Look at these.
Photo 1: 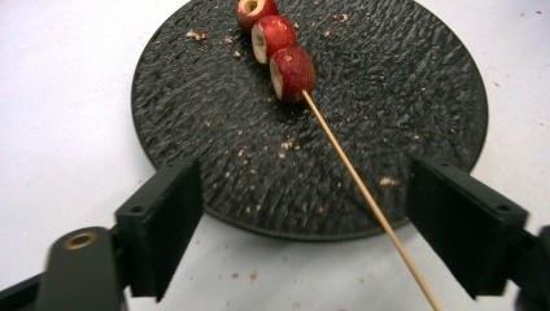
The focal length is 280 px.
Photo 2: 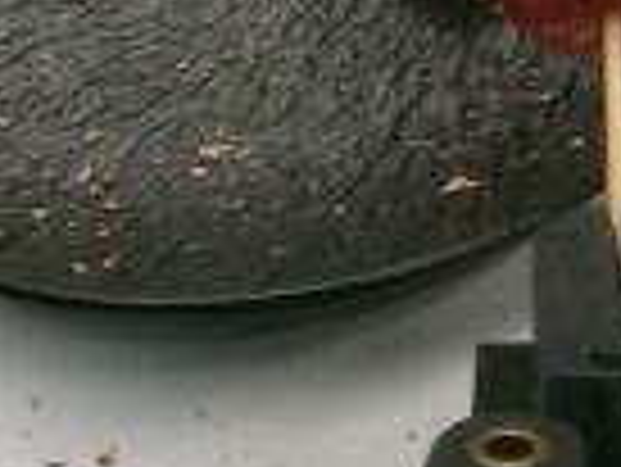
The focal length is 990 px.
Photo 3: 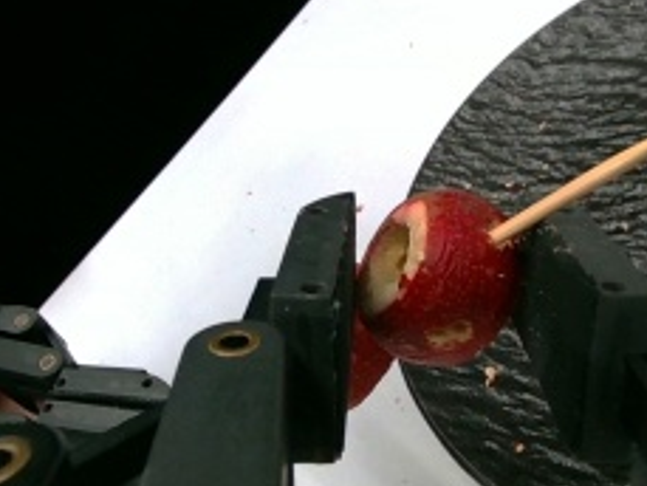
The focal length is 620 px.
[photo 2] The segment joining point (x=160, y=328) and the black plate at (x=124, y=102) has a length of 6 centimeters.
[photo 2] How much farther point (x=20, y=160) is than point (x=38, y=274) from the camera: 4 centimeters.
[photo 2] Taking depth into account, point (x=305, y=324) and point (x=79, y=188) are 5 centimeters apart.
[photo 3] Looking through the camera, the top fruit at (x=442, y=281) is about 9 centimeters away.
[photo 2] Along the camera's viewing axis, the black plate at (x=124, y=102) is 24 centimeters out.
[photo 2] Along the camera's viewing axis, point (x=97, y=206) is 21 centimeters out.
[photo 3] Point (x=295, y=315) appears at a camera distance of 8 centimeters.
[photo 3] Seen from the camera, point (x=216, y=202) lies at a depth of 43 centimeters.
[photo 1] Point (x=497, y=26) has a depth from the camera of 23 centimeters.
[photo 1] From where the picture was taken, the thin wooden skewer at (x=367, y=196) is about 13 centimeters away.
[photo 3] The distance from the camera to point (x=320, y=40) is 47 centimeters.
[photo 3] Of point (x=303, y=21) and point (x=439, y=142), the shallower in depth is point (x=439, y=142).
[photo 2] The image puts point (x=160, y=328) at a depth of 20 centimeters.
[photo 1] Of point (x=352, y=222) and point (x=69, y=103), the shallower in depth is point (x=352, y=222).
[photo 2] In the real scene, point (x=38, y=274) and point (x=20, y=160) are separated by 4 centimeters, point to point.
